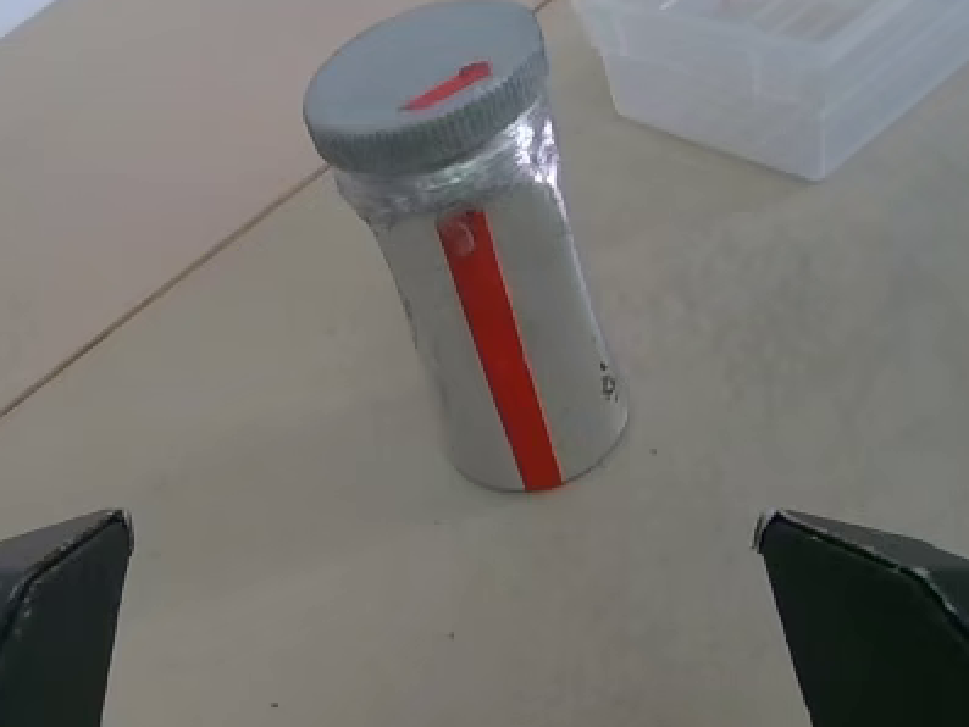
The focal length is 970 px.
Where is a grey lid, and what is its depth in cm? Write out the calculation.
Position in the image: (401, 101)
Edges: (310, 134), (541, 41)
Size in the image = √((541 - 310)² + (134 - 41)²) = 249 px
Real size ≈ 4.6 cm
Depth = focal length · real size / size in the image = 970 · 4.6 / 249 = 17.9 cm
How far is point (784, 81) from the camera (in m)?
0.257
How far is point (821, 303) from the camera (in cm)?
24.9
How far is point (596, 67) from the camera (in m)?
0.353
